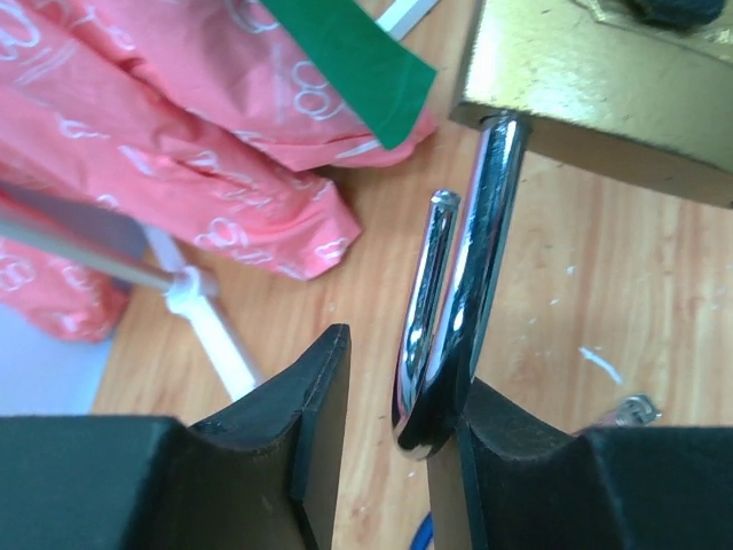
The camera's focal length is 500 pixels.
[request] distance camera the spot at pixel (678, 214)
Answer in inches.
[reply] 12.9 inches
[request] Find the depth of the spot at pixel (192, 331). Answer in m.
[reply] 0.574 metres
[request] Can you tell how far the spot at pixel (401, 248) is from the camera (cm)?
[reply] 44.7 centimetres
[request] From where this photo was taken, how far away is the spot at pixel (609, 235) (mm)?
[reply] 348 millimetres
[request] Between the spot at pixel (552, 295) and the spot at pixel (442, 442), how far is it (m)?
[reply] 0.299 metres
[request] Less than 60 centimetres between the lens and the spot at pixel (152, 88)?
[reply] yes
